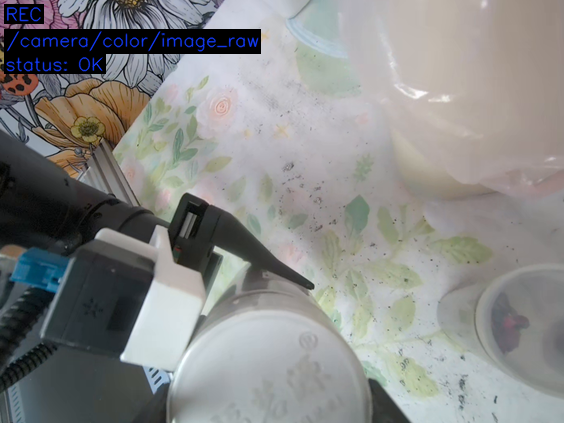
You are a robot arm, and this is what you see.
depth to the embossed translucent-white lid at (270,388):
8.2 cm
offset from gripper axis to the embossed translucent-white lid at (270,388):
right: 0.1 cm, up: 1.3 cm
